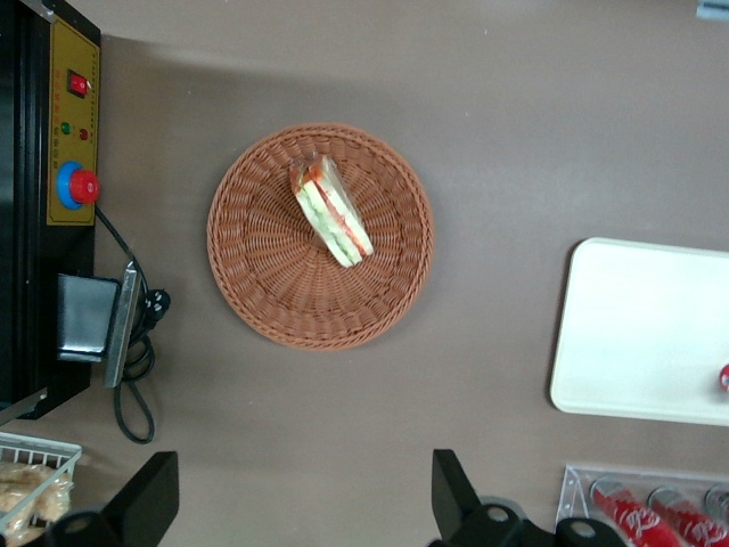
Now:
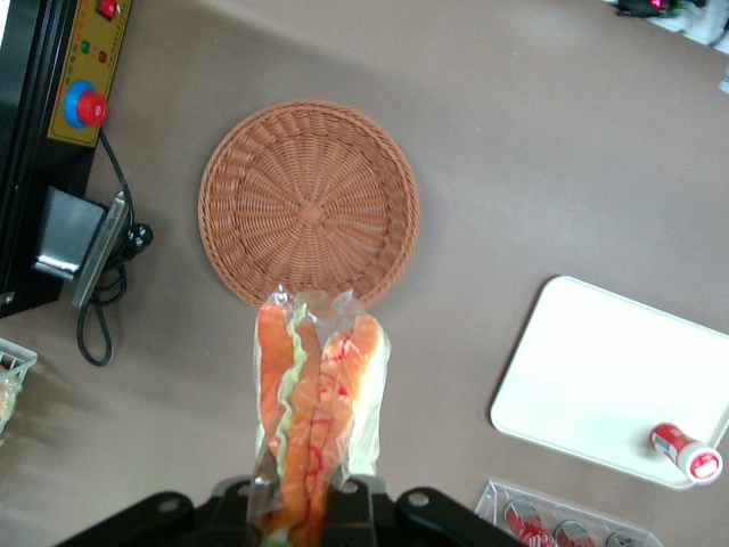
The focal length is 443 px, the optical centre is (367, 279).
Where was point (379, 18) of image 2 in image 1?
[344, 31]
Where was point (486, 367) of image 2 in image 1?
[535, 349]
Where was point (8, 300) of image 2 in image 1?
[42, 397]
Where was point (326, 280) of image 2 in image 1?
[353, 302]
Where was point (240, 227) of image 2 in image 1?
[255, 269]
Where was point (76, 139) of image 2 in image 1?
[75, 221]
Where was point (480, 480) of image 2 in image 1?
[557, 467]
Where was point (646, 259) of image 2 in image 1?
[667, 201]
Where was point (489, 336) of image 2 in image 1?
[529, 318]
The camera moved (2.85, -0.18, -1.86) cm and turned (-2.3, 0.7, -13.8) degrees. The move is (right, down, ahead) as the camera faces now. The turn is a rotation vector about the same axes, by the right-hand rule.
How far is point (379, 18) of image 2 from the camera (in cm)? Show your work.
Same point in image 1: (344, 31)
Lens distortion: small
With the camera's turn undone = (344, 31) rotated by (2.3, -0.7, 13.8) degrees = (401, 8)
Disparity in x = 401 − 379 = 22 px
Pixels from centre = 401 − 367 = 34 px
Depth = (focal length × move right − pixels from centre × move ahead) / disparity = (443 × 2.85 − 34 × (-1.86)) / 22 = (1262.55 − (-63.24)) / 22 = 1325.79 / 22 = 60.3 cm
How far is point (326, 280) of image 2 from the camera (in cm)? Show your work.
Same point in image 1: (353, 302)
Lens distortion: small
With the camera's turn undone = (353, 302) rotated by (2.3, -0.7, 13.8) degrees = (345, 280)
Disparity in x = 345 − 326 = 19 px
Pixels from centre = 345 − 367 = -22 px
Depth = (focal length × move right − pixels from centre × move ahead) / disparity = (443 × 2.85 − (-22) × (-1.86)) / 19 = (1262.55 − 40.92) / 19 = 1221.63 / 19 = 64.3 cm
